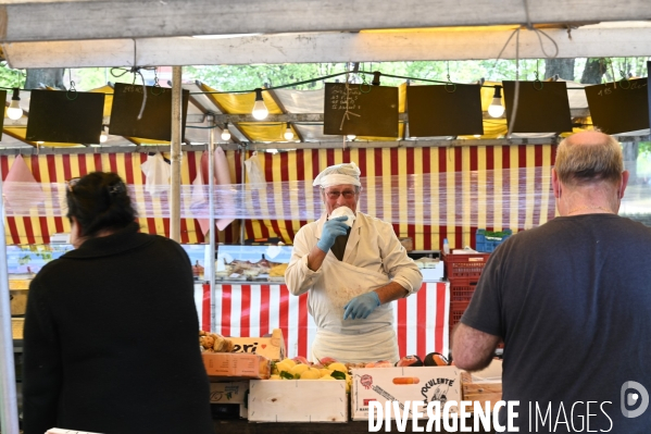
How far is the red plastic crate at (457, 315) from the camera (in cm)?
752.3
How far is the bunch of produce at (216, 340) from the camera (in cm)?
329.5
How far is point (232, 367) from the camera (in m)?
3.02
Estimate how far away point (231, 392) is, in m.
3.12
